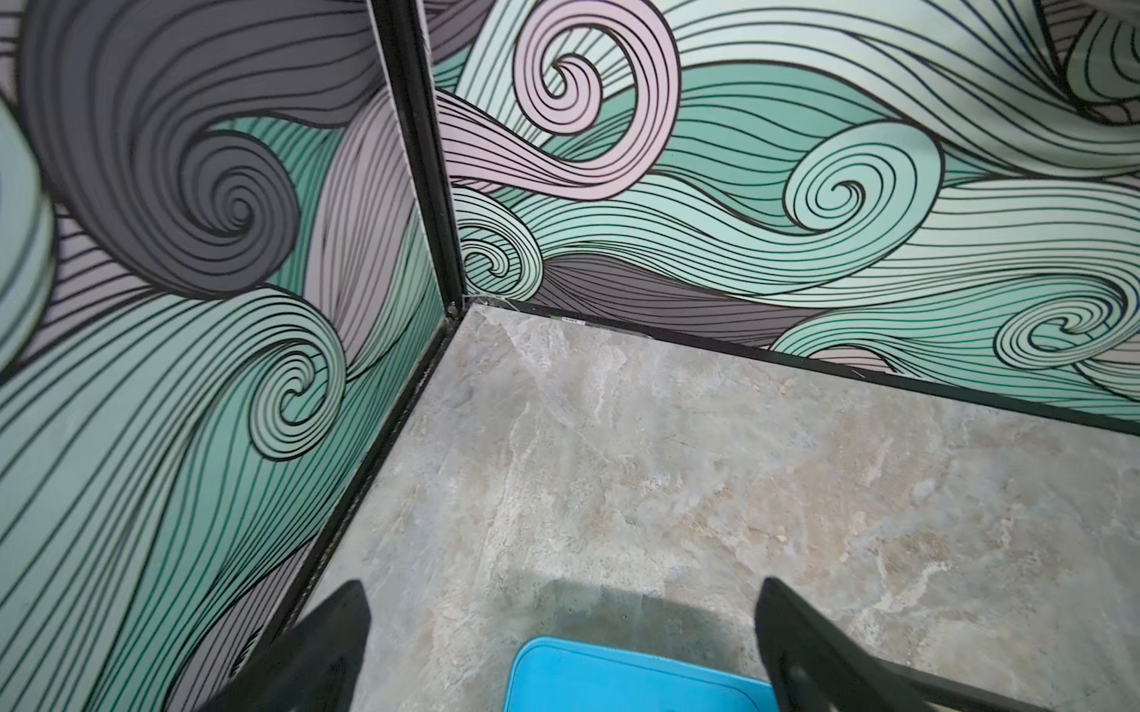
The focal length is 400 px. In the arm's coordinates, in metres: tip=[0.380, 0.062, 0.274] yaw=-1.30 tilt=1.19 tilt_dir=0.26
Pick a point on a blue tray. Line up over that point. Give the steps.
Blue tray: pixel (567, 676)
Spot straight below the gripper: (549, 701)
Error right in the picture ≈ 0.013 m
Error up in the picture ≈ 0.014 m
Picture right, in the arm's axes = (cos(yaw), sin(yaw)) = (cos(-1.30), sin(-1.30)) = (0.267, -0.964)
Picture up, in the arm's axes = (-sin(yaw), cos(yaw)) = (0.964, 0.267)
Move = error right × picture right + error up × picture up = 0.013 × (0.267, -0.964) + 0.014 × (0.964, 0.267) = (0.017, -0.009) m
New position = tip + move = (0.380, 0.062) + (0.017, -0.009) = (0.397, 0.053) m
Distance to move = √(0.017² + (-0.009)²) = 0.019 m
Already lined up (within 0.02 m)? 0.019 < 0.02, so yes
